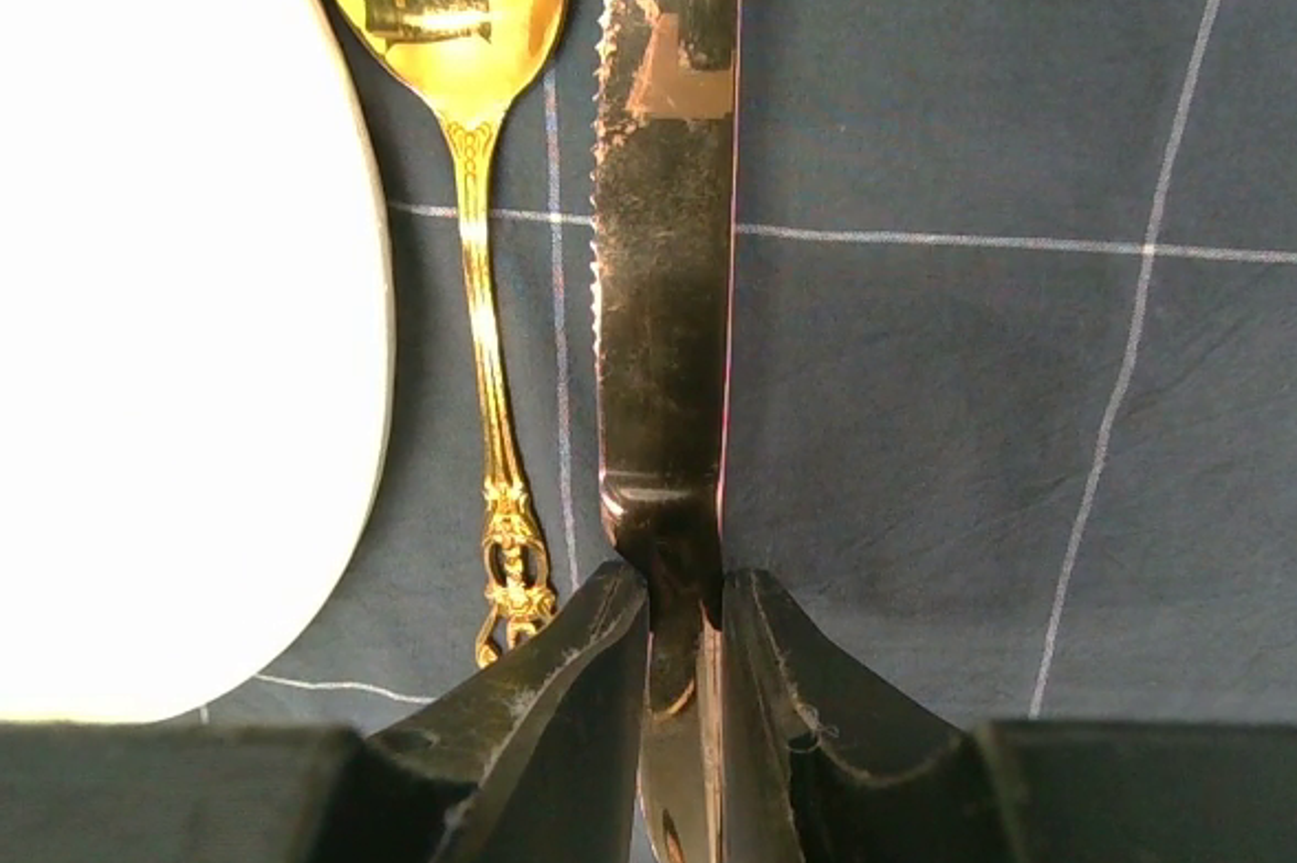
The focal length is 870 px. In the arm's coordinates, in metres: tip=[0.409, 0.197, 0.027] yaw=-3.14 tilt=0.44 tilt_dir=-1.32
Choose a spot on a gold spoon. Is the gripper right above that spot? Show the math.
Gold spoon: at (463, 25)
Spot straight below the gripper: (684, 583)
Offset right in the picture ≈ -0.029 m
Offset up in the picture ≈ 0.085 m
Picture right, in the arm's axes = (cos(yaw), sin(yaw)) = (cos(-3.14), sin(-3.14)) = (-1.000, -0.002)
Picture up, in the arm's axes = (-sin(yaw), cos(yaw)) = (0.002, -1.000)
Move = offset right × picture right + offset up × picture up = -0.029 × (-1.000, -0.002) + 0.085 × (0.002, -1.000) = (0.029, -0.085) m
Target = tip + move = (0.409, 0.197) + (0.029, -0.085) = (0.438, 0.112) m
Length of the move = √(0.029² + (-0.085)²) = 0.090 m
Lined up (within 0.02 m)? 0.090 ≥ 0.02, so no
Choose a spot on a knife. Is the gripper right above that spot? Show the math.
Knife: at (668, 69)
Spot straight below the gripper: (684, 583)
Offset right in the picture ≈ -0.001 m
Offset up in the picture ≈ 0.080 m
Picture right, in the arm's axes = (cos(yaw), sin(yaw)) = (cos(-3.14), sin(-3.14)) = (-1.000, -0.002)
Picture up, in the arm's axes = (-sin(yaw), cos(yaw)) = (0.002, -1.000)
Move = offset right × picture right + offset up × picture up = -0.001 × (-1.000, -0.002) + 0.080 × (0.002, -1.000) = (0.001, -0.080) m
Target = tip + move = (0.409, 0.197) + (0.001, -0.080) = (0.410, 0.117) m
Length of the move = √(0.001² + (-0.080)²) = 0.080 m
Lined up (within 0.02 m)? 0.080 ≥ 0.02, so no
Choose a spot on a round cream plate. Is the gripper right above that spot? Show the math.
Round cream plate: at (199, 260)
Spot straight below the gripper: (684, 583)
Offset right in the picture ≈ -0.078 m
Offset up in the picture ≈ 0.053 m
Picture right, in the arm's axes = (cos(yaw), sin(yaw)) = (cos(-3.14), sin(-3.14)) = (-1.000, -0.002)
Picture up, in the arm's axes = (-sin(yaw), cos(yaw)) = (0.002, -1.000)
Move = offset right × picture right + offset up × picture up = -0.078 × (-1.000, -0.002) + 0.053 × (0.002, -1.000) = (0.078, -0.053) m
Target = tip + move = (0.409, 0.197) + (0.078, -0.053) = (0.487, 0.144) m
Length of the move = √(0.078² + (-0.053)²) = 0.094 m
Lined up (within 0.02 m)? 0.094 ≥ 0.02, so no
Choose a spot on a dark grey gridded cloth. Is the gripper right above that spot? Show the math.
Dark grey gridded cloth: at (1069, 443)
Spot straight below the gripper: (684, 583)
Offset right in the picture ≈ 0.061 m
Offset up in the picture ≈ 0.027 m
Picture right, in the arm's axes = (cos(yaw), sin(yaw)) = (cos(-3.14), sin(-3.14)) = (-1.000, -0.002)
Picture up, in the arm's axes = (-sin(yaw), cos(yaw)) = (0.002, -1.000)
Move = offset right × picture right + offset up × picture up = 0.061 × (-1.000, -0.002) + 0.027 × (0.002, -1.000) = (-0.061, -0.027) m
Target = tip + move = (0.409, 0.197) + (-0.061, -0.027) = (0.348, 0.170) m
Length of the move = √((-0.061)² + (-0.027)²) = 0.067 m
Lined up (within 0.02 m)? 0.067 ≥ 0.02, so no
